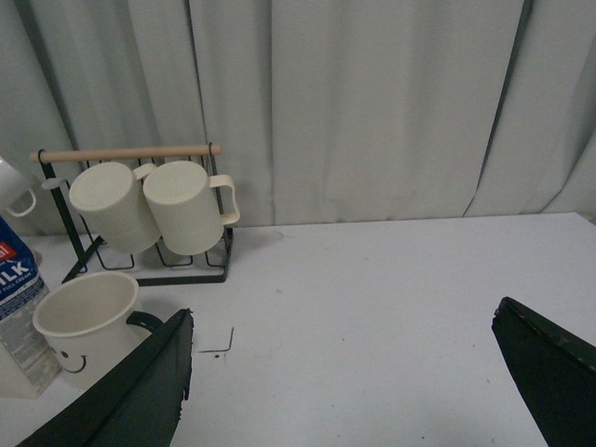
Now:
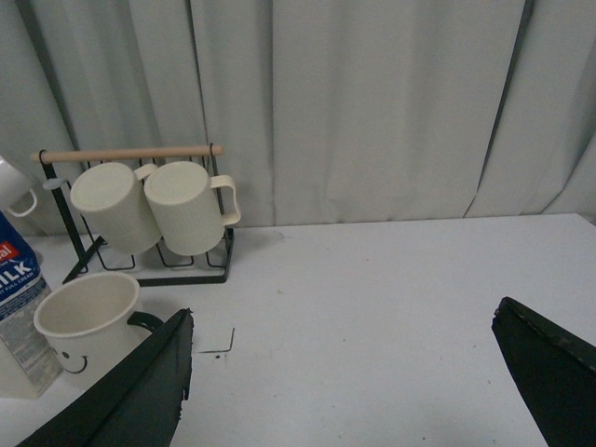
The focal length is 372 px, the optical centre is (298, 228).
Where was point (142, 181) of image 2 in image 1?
[140, 180]
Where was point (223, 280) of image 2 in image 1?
[223, 280]
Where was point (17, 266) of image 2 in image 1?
[14, 267]
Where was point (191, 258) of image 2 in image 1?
[190, 257]
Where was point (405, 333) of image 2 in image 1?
[404, 333]
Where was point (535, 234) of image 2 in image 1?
[535, 233]
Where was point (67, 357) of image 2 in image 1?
[66, 356]
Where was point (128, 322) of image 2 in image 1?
[128, 322]
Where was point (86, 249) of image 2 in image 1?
[85, 248]
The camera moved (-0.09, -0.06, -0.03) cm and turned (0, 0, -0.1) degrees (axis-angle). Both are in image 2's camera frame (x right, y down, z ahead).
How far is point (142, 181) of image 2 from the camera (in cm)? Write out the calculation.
In image 1: (140, 180)
Lens distortion: small
Corrected for the turn = (140, 180) rotated by (0, 0, 0.1) degrees = (140, 180)
Disparity in x = 140 - 142 = -2 px, too small to triangulate
Depth: about 45.0 cm
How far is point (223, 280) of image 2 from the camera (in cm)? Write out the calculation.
In image 1: (223, 280)
Lens distortion: small
Corrected for the turn = (223, 280) rotated by (0, 0, 0.1) degrees = (223, 280)
Disparity in x = 223 - 223 = 0 px, too small to triangulate
Depth: about 52.3 cm
